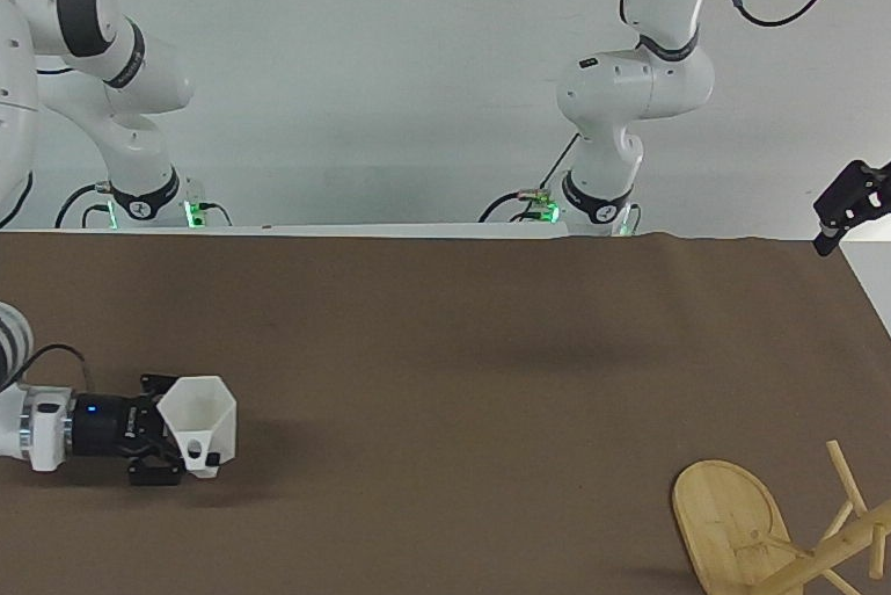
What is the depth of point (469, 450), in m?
1.003
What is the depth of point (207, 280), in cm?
118.2
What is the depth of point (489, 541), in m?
0.925
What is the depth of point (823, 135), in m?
1.850
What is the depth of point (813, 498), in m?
0.968
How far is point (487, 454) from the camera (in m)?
0.999
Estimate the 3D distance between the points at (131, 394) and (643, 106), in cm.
90.5
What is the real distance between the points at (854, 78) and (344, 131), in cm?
123.0
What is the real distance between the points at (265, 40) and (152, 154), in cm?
55.2
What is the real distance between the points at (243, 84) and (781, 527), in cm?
142.2
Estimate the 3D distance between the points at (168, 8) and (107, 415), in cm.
109.7
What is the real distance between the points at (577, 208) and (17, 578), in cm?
108.2
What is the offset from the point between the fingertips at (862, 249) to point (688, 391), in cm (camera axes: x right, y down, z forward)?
-1.9, 15.2, 34.4
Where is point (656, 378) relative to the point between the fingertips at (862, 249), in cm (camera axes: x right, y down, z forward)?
-6.5, 13.3, 35.1
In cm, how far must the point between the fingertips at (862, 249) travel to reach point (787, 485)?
38.4
